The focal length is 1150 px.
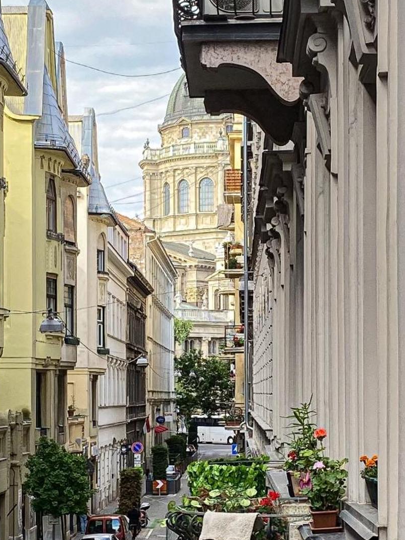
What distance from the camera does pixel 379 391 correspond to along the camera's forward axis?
19.3 ft

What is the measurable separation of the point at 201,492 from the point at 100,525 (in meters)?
34.5

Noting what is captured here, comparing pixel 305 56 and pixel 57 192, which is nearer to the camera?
pixel 305 56

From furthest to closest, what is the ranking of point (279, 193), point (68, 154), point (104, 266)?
1. point (104, 266)
2. point (68, 154)
3. point (279, 193)

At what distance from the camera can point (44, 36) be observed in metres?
45.0

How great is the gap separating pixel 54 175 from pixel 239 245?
14.8m

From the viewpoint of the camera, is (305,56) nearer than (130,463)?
Yes

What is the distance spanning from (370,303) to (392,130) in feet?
5.55

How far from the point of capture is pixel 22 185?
4079cm

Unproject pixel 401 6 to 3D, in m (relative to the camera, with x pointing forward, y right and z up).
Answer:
(5.25, 0.89, 1.17)

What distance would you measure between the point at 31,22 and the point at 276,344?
28696 mm

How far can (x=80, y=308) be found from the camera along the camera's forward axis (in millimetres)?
54098

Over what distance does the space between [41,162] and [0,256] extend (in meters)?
9.28

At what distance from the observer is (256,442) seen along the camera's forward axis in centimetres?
2908

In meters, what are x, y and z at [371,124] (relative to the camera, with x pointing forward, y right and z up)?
(7.05, 1.03, 0.88)

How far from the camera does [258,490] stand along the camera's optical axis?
28.5 feet

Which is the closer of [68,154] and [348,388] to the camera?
[348,388]

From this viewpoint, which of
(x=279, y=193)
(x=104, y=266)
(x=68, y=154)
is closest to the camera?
(x=279, y=193)

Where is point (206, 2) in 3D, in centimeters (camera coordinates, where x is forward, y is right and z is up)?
(1239, 5, 280)

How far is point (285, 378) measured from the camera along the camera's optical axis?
1733 cm

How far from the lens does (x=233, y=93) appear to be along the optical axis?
14.1 m

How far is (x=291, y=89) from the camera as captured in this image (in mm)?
12227

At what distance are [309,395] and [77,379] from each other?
4254cm
